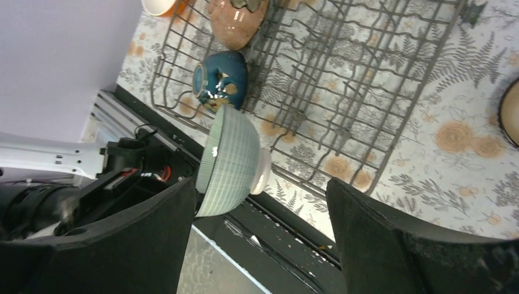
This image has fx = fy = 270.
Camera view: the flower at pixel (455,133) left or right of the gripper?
right
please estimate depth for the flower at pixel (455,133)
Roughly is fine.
about 375 mm
